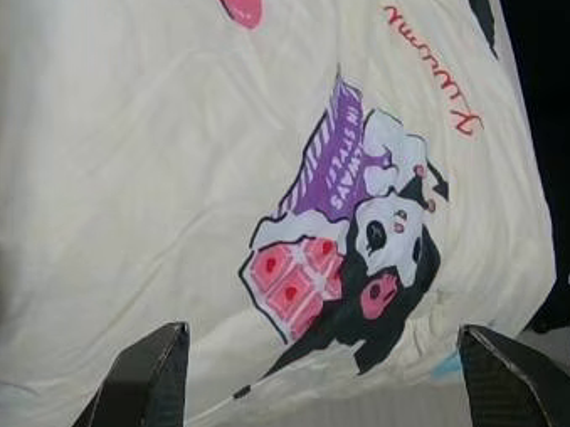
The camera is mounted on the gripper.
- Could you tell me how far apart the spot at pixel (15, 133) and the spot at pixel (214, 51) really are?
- Somewhere around 135 millimetres.
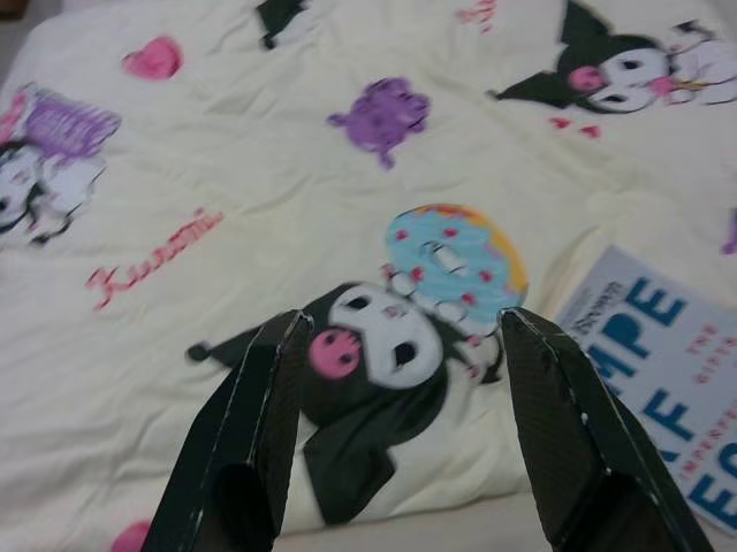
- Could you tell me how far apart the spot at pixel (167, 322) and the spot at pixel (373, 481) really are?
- Somewhere around 213 millimetres.
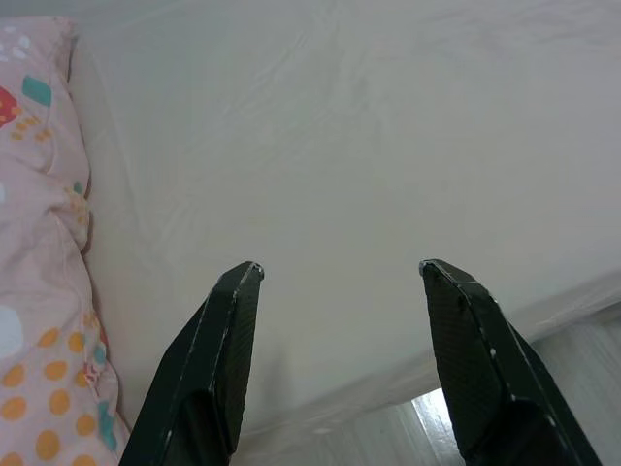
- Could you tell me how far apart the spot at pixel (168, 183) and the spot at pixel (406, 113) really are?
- Somewhere around 260 millimetres.
